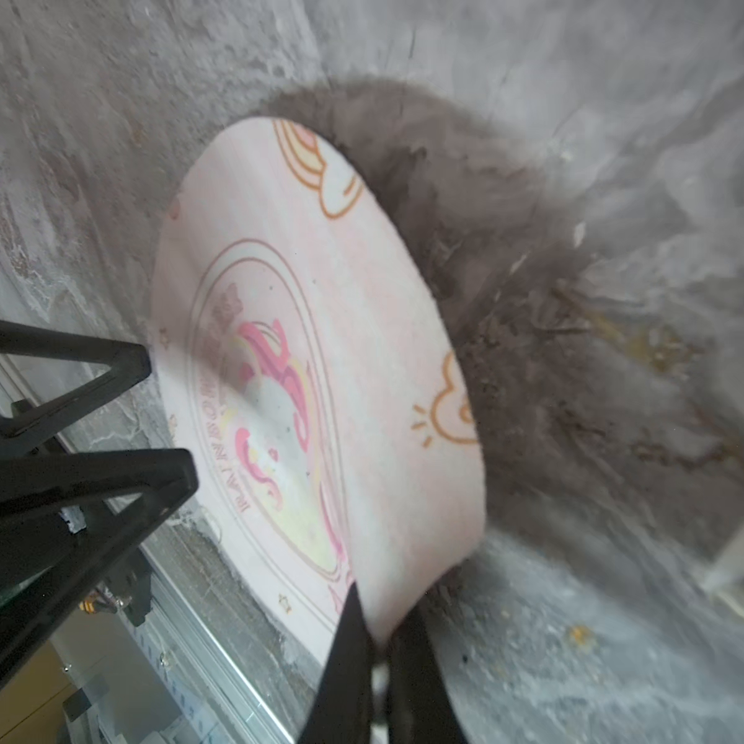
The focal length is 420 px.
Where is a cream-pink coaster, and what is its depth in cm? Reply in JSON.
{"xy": [314, 383], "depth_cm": 11.7}
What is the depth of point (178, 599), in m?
0.265
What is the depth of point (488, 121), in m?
0.080
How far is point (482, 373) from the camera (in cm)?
9.6
